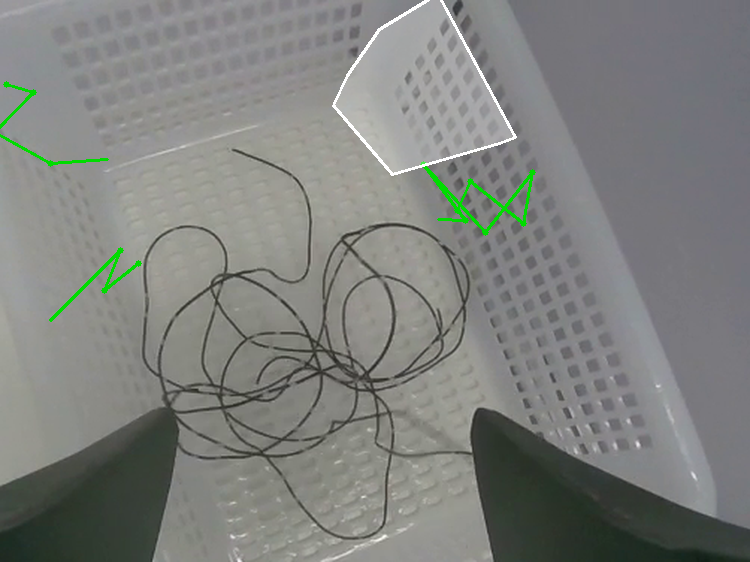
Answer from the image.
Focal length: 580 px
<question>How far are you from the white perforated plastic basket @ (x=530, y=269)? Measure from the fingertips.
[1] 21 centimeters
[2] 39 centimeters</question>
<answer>1</answer>
